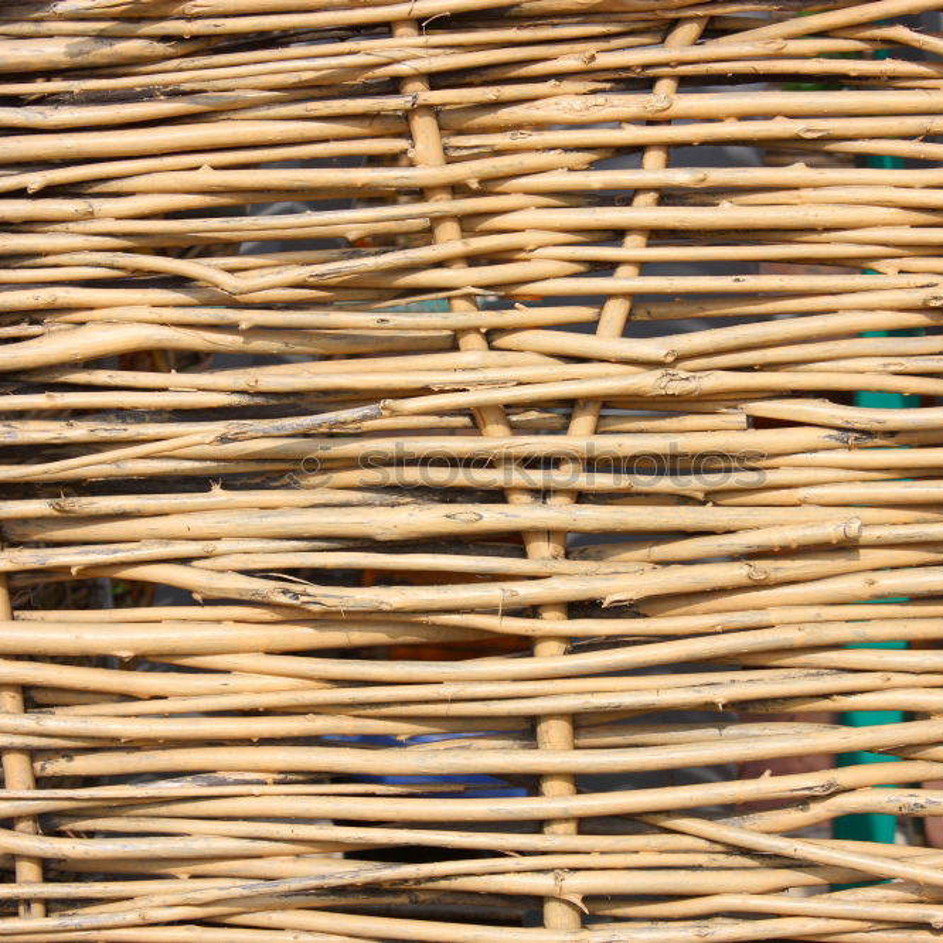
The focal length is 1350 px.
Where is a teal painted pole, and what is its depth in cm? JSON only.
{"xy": [871, 718], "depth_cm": 138.3}
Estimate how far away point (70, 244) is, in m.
0.99
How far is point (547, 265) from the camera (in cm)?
98.8
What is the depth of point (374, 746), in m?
1.02
